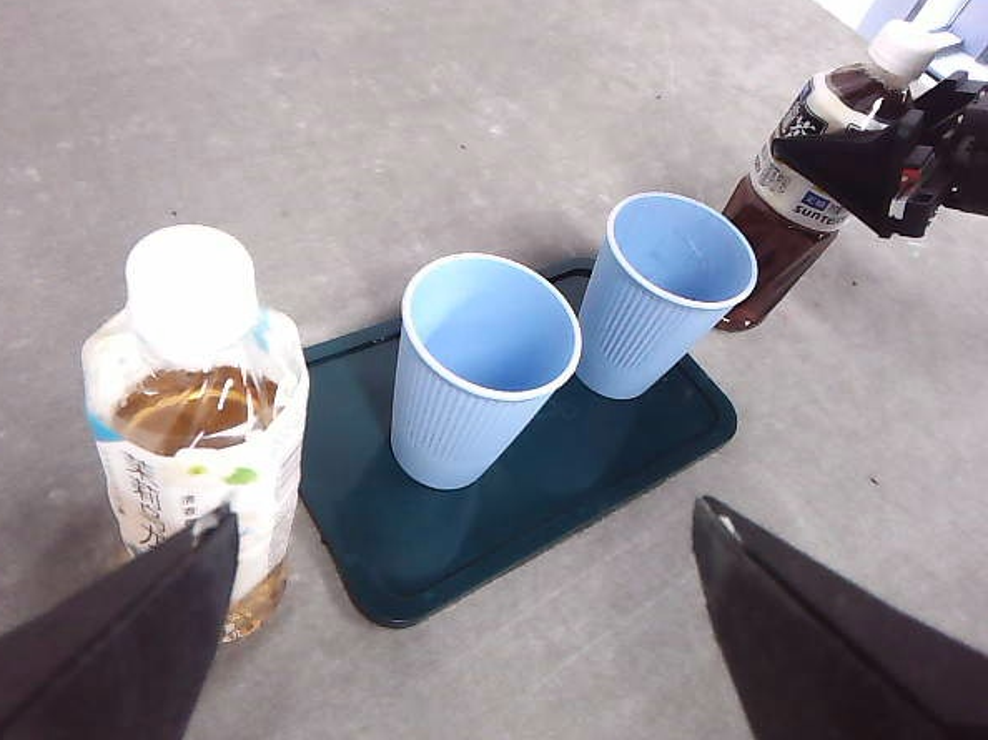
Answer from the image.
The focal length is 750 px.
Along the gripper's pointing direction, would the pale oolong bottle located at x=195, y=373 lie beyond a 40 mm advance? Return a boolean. true
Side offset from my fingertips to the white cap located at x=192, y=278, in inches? Should be 3 in to the left.
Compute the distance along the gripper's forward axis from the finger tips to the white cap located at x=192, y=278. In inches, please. 3 in along the approach axis.
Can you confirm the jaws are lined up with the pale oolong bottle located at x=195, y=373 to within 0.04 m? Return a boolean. false
